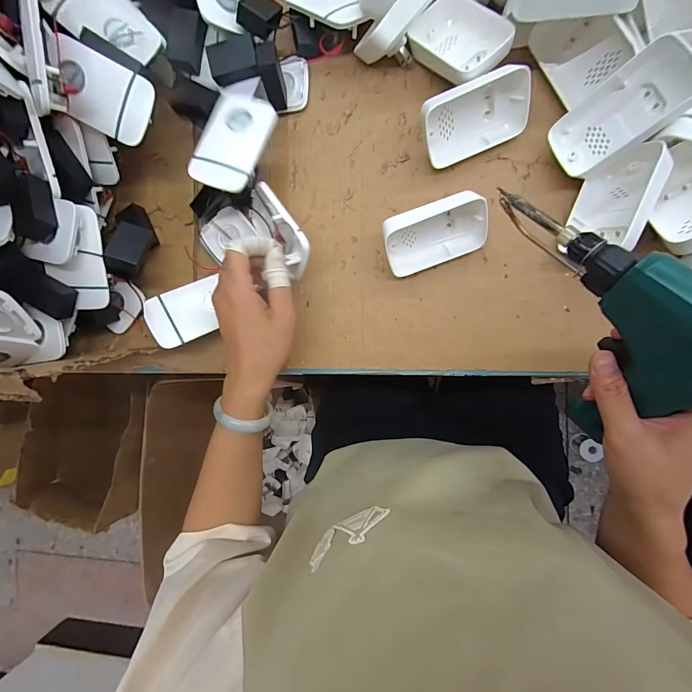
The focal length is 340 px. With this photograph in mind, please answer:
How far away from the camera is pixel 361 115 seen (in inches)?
14.53

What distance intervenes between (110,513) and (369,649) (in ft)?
3.187

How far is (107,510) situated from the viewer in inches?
34.20

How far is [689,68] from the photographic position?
0.252 m

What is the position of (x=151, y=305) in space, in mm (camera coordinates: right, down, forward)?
(-198, -42, 352)

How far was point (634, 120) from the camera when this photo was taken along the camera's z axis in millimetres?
290

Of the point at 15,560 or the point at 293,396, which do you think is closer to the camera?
the point at 293,396

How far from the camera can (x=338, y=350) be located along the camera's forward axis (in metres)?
0.375

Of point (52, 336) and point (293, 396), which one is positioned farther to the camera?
point (293, 396)

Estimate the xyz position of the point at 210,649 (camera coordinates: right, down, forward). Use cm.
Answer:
(-8.1, 18.3, 20.8)

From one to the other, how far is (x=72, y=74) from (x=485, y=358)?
1.491 feet

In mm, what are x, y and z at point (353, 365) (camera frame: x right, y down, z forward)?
(9, 21, 373)

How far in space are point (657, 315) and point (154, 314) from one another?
1.321ft

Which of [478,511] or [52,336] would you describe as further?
[52,336]

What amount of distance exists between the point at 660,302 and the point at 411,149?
270 mm

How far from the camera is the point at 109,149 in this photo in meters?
0.338

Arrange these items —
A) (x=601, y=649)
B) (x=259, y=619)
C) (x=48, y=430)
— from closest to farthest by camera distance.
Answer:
(x=601, y=649), (x=259, y=619), (x=48, y=430)

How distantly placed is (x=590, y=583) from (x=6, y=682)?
1883 mm

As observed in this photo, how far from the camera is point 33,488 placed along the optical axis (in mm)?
923

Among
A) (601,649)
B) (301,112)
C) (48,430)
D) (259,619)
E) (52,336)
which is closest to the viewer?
(601,649)

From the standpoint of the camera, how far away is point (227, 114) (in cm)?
33.0

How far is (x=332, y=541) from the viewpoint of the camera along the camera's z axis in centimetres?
24.9

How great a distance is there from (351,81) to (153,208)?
0.264 metres
